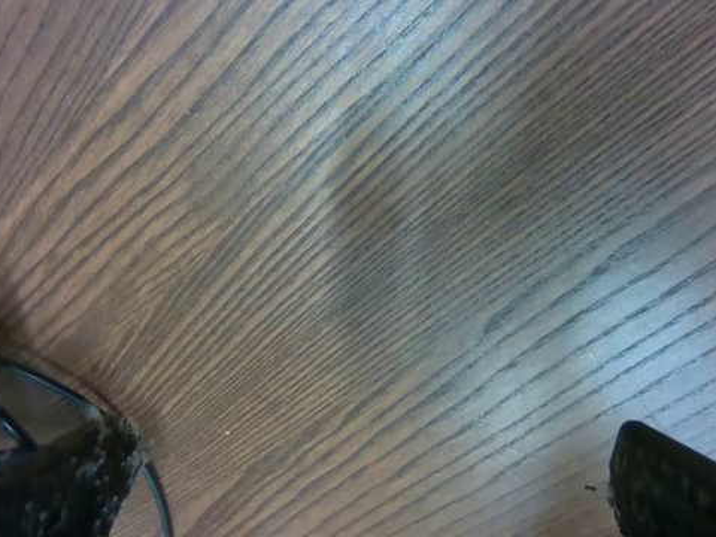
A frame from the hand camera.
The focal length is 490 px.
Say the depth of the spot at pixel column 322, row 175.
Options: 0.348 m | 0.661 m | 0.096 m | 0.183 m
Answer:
0.183 m
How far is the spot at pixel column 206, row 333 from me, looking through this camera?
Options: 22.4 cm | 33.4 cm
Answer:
22.4 cm
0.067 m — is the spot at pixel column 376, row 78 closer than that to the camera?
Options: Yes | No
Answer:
No
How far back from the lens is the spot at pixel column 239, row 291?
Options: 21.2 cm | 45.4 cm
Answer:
21.2 cm
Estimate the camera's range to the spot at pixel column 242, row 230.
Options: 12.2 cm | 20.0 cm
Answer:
20.0 cm
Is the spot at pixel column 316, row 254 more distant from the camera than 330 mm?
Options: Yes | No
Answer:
No
